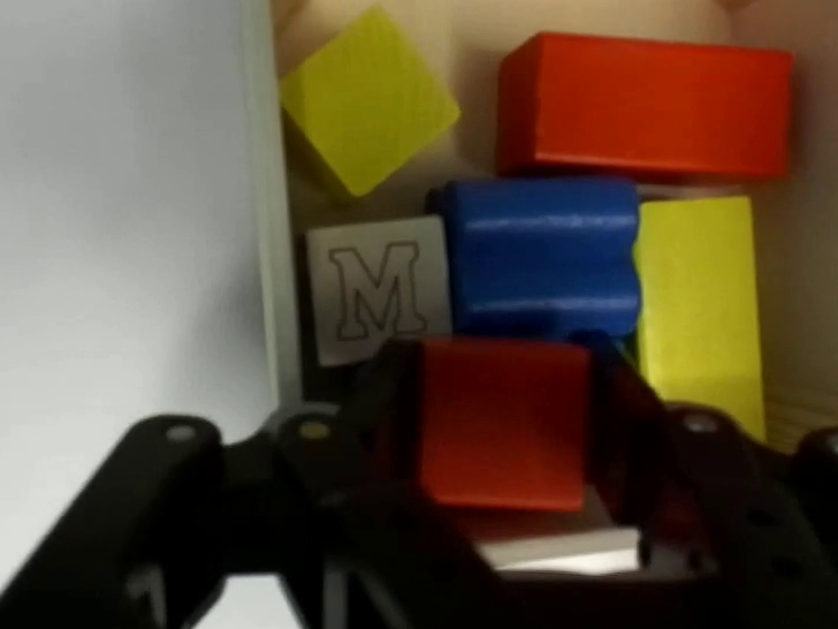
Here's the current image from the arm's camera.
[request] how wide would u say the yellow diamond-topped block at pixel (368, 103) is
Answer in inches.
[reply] around 1.4 inches
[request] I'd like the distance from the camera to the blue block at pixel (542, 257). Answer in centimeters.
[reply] around 18.6 centimeters
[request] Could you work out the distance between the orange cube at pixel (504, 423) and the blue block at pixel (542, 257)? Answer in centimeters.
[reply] around 4.7 centimeters
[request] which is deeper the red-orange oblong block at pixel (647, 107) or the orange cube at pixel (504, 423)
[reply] the red-orange oblong block
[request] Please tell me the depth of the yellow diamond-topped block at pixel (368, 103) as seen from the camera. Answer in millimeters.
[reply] around 190 millimeters
